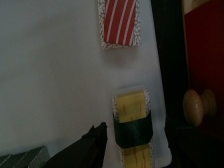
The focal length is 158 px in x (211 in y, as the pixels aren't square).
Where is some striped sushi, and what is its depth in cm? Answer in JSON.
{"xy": [122, 11], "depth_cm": 12.5}
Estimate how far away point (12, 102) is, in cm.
17.1
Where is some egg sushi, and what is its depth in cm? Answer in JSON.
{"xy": [134, 138], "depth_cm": 14.7}
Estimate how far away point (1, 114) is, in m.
0.17
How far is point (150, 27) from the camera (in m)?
0.16
